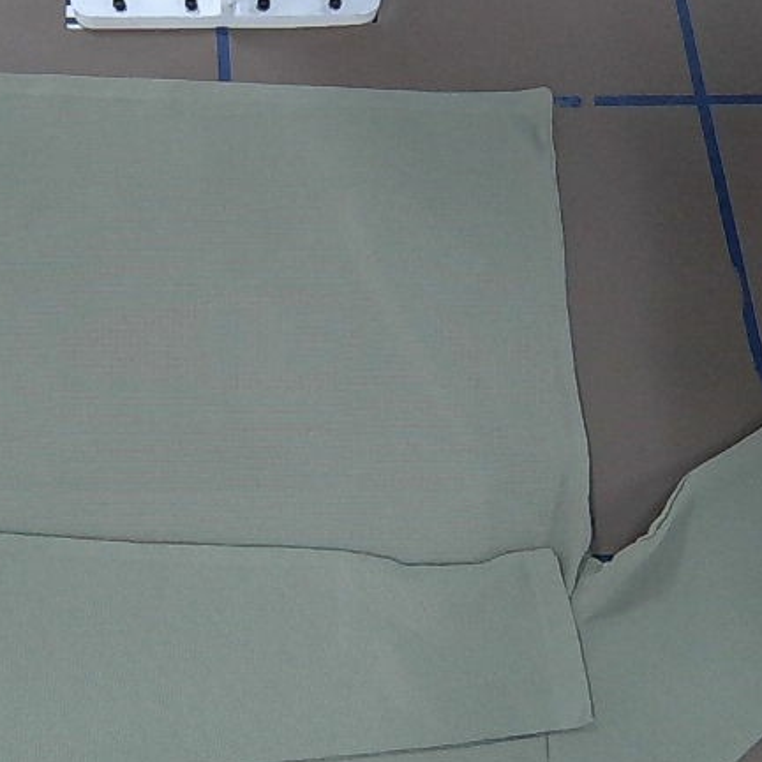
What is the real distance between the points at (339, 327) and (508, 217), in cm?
16.8
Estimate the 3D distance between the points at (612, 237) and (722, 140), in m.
0.142
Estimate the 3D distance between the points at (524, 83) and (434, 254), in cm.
18.9
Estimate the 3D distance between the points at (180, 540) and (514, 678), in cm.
24.3
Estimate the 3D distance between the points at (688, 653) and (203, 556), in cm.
33.4
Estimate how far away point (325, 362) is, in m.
0.900
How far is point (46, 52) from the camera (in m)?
1.013
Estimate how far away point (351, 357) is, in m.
0.907
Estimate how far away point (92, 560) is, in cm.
82.7
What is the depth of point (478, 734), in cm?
78.5
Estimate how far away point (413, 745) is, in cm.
78.5
